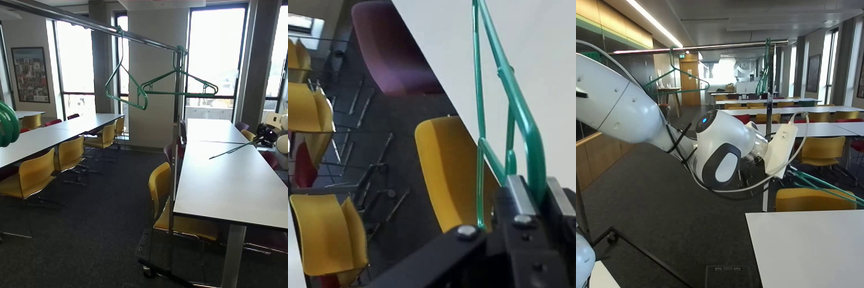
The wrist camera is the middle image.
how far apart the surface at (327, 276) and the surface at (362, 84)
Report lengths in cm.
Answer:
about 166.8 cm
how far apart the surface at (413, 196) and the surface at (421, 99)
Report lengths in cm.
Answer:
about 62.6 cm
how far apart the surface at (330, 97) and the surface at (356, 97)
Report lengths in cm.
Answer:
about 57.1 cm
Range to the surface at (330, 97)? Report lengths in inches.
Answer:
about 150.0 in
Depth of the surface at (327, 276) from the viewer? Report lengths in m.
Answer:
about 2.103 m
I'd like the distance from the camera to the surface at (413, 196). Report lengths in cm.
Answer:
about 254.8 cm
